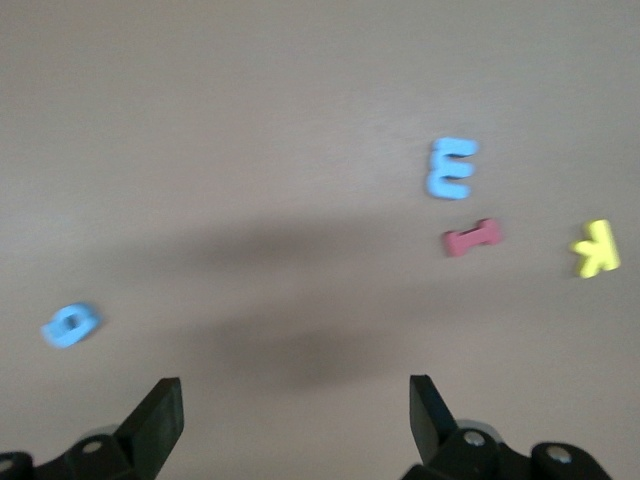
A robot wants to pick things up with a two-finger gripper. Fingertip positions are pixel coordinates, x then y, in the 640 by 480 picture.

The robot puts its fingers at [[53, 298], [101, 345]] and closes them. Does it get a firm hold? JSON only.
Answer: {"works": true}

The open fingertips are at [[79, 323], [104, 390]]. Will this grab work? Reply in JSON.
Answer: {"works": false, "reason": "finger_hits_object"}

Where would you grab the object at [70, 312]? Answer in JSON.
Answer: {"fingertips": [[52, 300], [99, 345]]}

